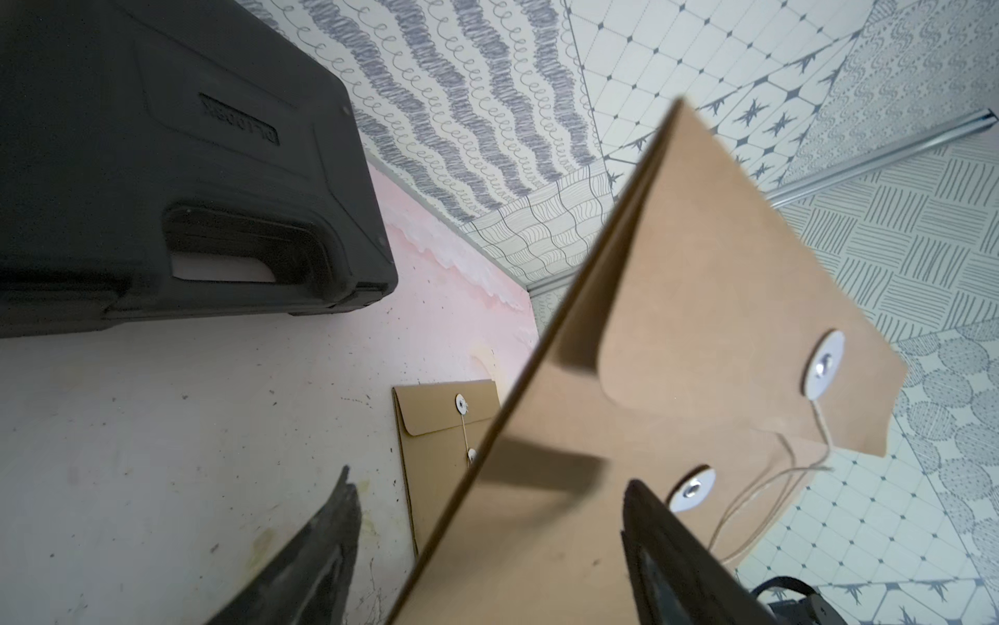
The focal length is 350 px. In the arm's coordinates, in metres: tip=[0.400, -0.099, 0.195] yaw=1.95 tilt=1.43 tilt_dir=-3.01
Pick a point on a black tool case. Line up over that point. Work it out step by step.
Black tool case: pixel (182, 141)
Spot straight below the gripper: (146, 580)
Gap right in the image ≈ -0.108 m, after correcting for the viewing angle (in raw pixels, the point is right of the landing spot)
Gap up in the image ≈ 0.134 m
Image right, in the arm's axes = (cos(yaw), sin(yaw)) = (cos(1.95), sin(1.95)) = (-0.370, 0.929)
Image up, in the arm's axes = (-sin(yaw), cos(yaw)) = (-0.929, -0.370)
Move = gap right * image right + gap up * image up = -0.108 * (-0.370, 0.929) + 0.134 * (-0.929, -0.370) = (-0.085, -0.150) m
New position = tip + move = (0.400, -0.099) + (-0.085, -0.150) = (0.315, -0.249) m
Length of the move = sqrt((-0.085)^2 + (-0.150)^2) = 0.172 m
Lined up before moving (within 0.02 m)? 0.172 >= 0.02, so no
